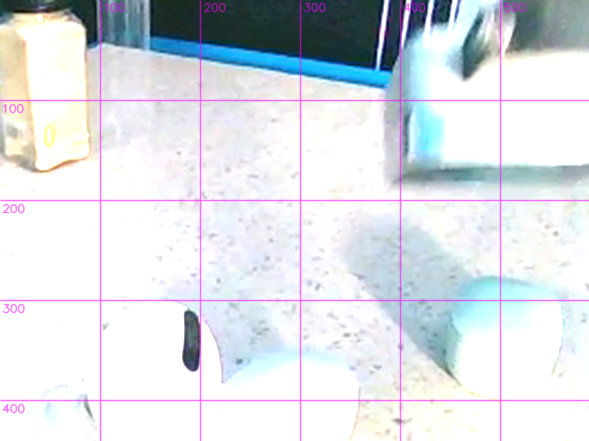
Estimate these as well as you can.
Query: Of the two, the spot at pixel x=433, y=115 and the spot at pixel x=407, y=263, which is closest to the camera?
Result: The spot at pixel x=433, y=115.
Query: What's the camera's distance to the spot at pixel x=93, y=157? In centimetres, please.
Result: Roughly 53.5 centimetres.
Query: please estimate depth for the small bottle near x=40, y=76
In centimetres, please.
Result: Roughly 48.2 centimetres.
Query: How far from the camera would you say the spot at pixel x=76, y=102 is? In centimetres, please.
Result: Roughly 50.9 centimetres.
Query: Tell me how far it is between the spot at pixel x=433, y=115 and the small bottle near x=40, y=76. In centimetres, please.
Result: Roughly 37.4 centimetres.
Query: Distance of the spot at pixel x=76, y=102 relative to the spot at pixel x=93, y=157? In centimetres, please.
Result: Roughly 4.1 centimetres.
